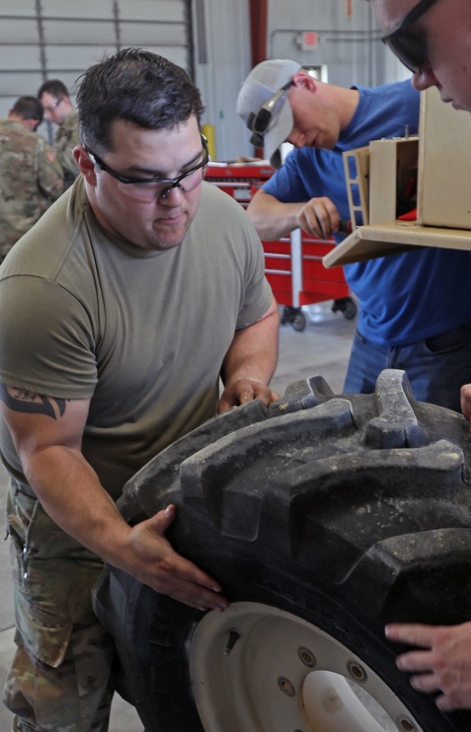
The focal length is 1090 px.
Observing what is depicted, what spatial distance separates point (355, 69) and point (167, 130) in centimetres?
1552

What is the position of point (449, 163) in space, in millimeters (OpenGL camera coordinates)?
(500, 466, -2610)

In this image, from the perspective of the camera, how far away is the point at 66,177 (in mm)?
7431

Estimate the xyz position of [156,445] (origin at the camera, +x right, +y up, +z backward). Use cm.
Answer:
(-15, -16, -214)

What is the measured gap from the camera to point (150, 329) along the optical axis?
206 cm

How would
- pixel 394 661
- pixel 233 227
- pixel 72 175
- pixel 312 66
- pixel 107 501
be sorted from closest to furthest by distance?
pixel 394 661, pixel 107 501, pixel 233 227, pixel 72 175, pixel 312 66

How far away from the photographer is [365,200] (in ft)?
9.74

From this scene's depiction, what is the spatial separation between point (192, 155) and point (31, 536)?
30.3 inches

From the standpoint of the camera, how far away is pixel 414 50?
44.3 inches

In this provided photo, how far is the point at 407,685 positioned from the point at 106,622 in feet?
2.40

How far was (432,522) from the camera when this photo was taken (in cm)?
148

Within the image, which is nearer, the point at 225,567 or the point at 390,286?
the point at 225,567

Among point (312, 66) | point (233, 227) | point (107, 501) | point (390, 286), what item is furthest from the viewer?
point (312, 66)

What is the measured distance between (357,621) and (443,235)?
4.28 ft

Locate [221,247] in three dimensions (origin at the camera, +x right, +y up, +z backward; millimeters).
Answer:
(-26, 229, -2207)

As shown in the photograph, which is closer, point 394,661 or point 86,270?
point 394,661

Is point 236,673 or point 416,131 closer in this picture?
point 236,673

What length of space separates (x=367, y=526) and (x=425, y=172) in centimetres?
139

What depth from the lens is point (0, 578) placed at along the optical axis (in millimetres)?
3919

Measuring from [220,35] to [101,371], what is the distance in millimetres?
14200

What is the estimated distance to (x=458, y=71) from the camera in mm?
1097

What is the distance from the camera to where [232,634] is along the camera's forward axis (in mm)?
1883

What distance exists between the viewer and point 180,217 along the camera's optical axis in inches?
78.3
